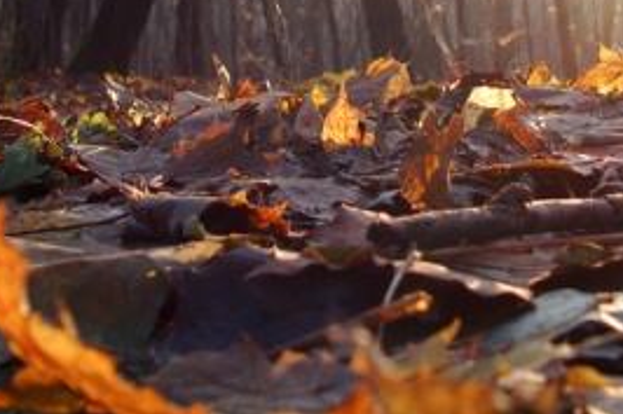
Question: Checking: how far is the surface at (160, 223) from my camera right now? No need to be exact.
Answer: It's about 82 centimetres away.

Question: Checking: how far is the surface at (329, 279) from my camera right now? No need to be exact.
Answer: It's about 66 centimetres away.

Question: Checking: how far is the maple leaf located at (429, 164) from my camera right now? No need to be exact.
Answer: It's about 84 centimetres away.

